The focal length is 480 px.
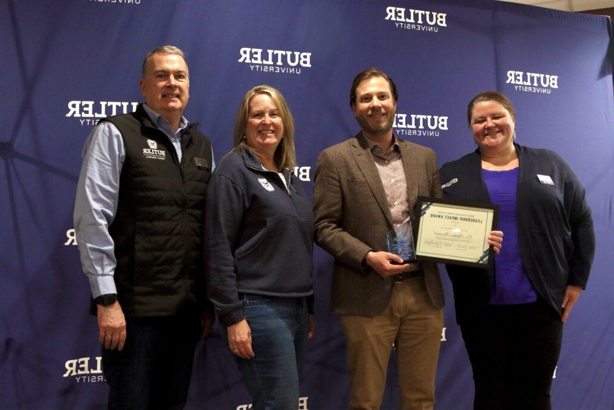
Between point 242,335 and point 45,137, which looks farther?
point 45,137

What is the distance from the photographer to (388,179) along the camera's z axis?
6.64 ft

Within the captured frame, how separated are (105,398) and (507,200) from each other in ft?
6.82

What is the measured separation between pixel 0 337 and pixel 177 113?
53.8 inches

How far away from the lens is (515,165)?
2.14 meters

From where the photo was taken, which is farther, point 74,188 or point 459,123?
point 459,123

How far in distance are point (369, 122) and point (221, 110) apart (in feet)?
2.76

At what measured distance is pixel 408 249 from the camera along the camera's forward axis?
1908 mm

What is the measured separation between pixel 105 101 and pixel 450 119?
1921 millimetres

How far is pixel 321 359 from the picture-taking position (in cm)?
259

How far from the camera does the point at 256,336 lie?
1.63 meters

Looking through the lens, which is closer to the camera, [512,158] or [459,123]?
[512,158]

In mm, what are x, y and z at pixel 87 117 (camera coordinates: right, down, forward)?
(-1064, -425, 2314)

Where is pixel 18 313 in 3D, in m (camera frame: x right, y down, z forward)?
(-1.33, 0.50, 2.21)

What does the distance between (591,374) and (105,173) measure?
307cm

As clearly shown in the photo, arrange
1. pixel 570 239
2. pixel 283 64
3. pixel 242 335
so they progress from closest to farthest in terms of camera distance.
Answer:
1. pixel 242 335
2. pixel 570 239
3. pixel 283 64

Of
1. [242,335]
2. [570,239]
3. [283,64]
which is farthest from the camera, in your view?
[283,64]

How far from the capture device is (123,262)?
1599 mm

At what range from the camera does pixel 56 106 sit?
2.28m

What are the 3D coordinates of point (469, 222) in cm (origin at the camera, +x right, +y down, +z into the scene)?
(65, 7, 191)

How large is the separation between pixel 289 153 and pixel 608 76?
2531 millimetres

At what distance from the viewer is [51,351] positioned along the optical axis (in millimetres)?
2242

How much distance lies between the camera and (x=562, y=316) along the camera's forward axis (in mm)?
2096
